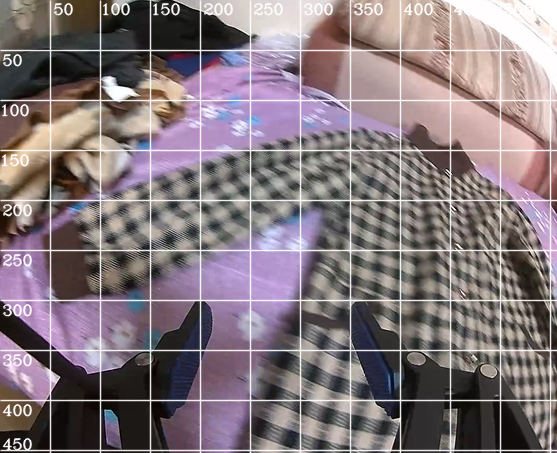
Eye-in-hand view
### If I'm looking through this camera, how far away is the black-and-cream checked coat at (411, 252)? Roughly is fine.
0.30 m

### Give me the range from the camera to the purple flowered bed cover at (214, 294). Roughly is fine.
0.23 m

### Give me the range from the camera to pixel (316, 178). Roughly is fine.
0.32 m

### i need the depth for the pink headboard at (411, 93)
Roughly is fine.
0.52 m

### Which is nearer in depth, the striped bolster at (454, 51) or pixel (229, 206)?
pixel (229, 206)

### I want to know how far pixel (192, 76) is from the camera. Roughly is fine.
0.49 m

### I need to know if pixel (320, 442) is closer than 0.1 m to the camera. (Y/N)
N

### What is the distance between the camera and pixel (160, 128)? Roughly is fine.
0.36 m

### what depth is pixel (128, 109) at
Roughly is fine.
0.29 m

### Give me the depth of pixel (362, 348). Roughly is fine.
0.09 m

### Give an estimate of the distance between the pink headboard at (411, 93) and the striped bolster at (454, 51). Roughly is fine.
0.18 m

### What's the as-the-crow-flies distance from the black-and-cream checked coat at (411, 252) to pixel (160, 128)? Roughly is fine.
0.40 m

